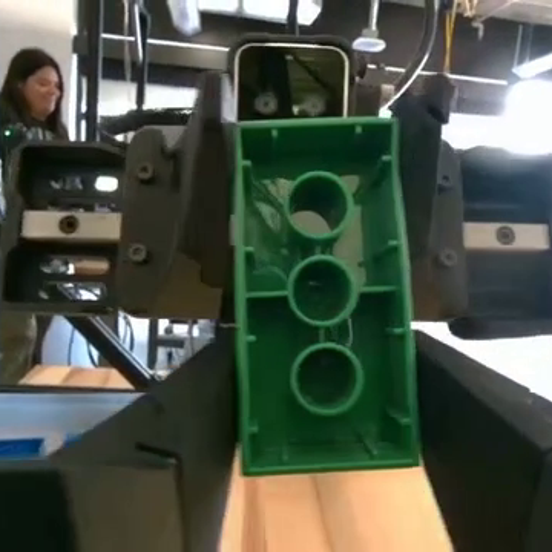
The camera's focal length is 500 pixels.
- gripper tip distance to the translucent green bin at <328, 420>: 1.8 centimetres
